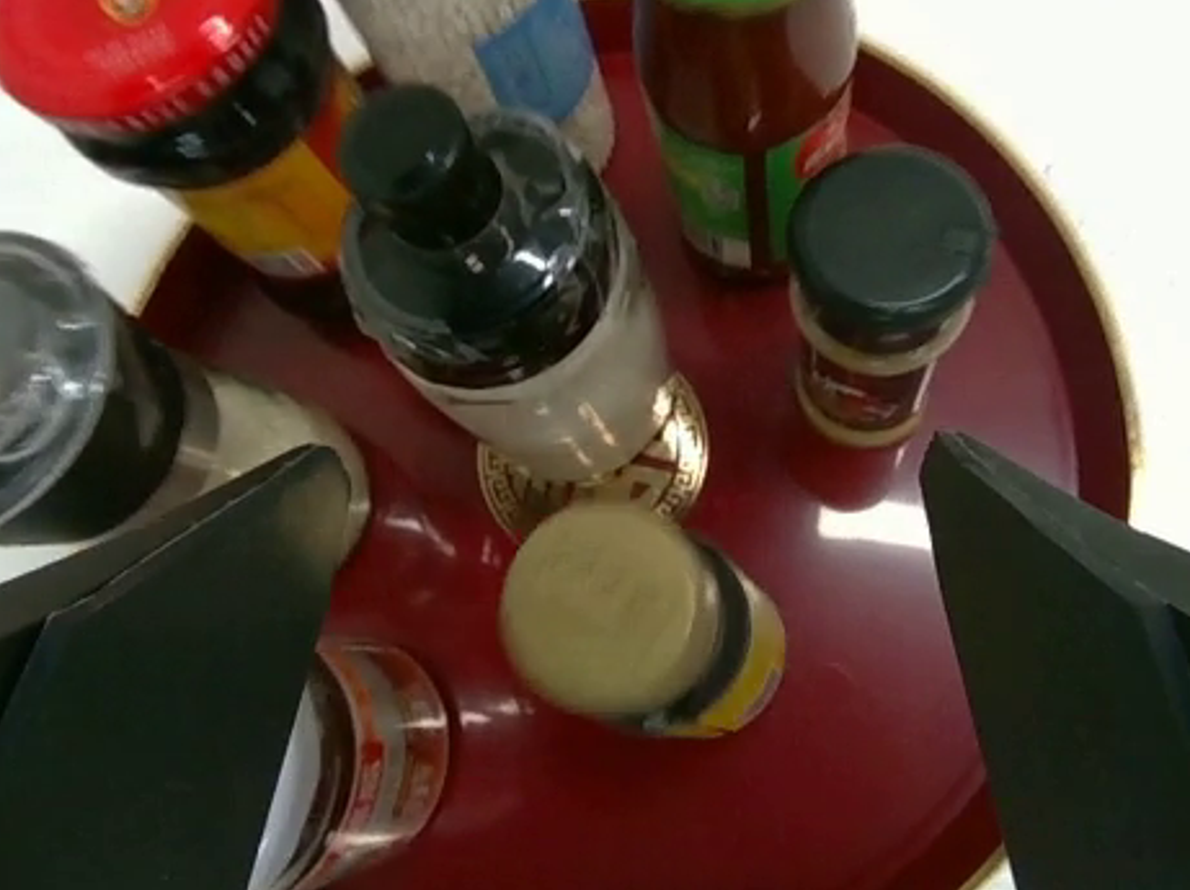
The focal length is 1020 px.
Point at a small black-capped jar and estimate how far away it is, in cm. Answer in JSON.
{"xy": [889, 259], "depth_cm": 19.6}
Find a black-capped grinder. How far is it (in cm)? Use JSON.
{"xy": [468, 223], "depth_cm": 19.1}
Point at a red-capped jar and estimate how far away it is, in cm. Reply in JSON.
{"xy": [161, 3], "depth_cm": 20.8}
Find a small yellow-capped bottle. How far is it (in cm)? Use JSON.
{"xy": [636, 620], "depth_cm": 15.7}
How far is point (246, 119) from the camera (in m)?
0.224
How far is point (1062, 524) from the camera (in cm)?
10.4
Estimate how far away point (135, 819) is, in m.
0.091
